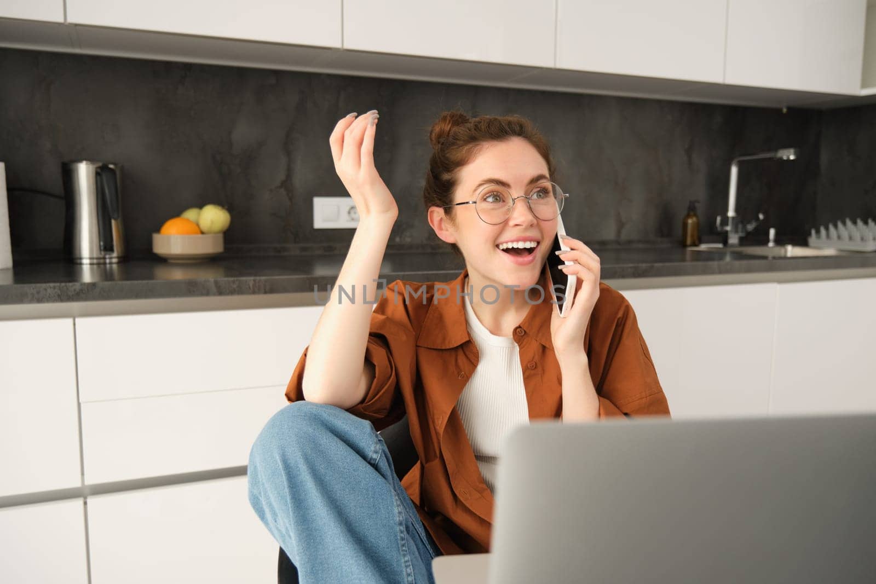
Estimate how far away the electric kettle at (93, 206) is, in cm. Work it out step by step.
Endpoints: (91, 161), (95, 264)
Physical span ≈ 27.1 cm
Span in the image = √((95 − 91)² + (264 − 161)²) = 103 px
Focal length ≈ 690 px
Depth = focal length × physical span / span in the image = 690 × 27.1 / 103 = 181.5 cm
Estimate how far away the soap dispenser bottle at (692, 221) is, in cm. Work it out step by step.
Endpoints: (691, 200), (691, 247)
Physical span ≈ 18.4 cm
Span in the image = 247 − 200 = 47 px
Depth = focal length × physical span / span in the image = 690 × 18.4 / 47 = 270.1 cm
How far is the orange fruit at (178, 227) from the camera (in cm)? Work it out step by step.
Endpoints: (159, 231), (201, 231)
Physical span ≈ 11.5 cm
Span in the image = 201 − 159 = 42 px
Depth = focal length × physical span / span in the image = 690 × 11.5 / 42 = 188.9 cm
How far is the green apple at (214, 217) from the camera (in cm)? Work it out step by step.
Endpoints: (198, 218), (230, 218)
Physical span ≈ 9.4 cm
Span in the image = 230 − 198 = 32 px
Depth = focal length × physical span / span in the image = 690 × 9.4 / 32 = 202.7 cm
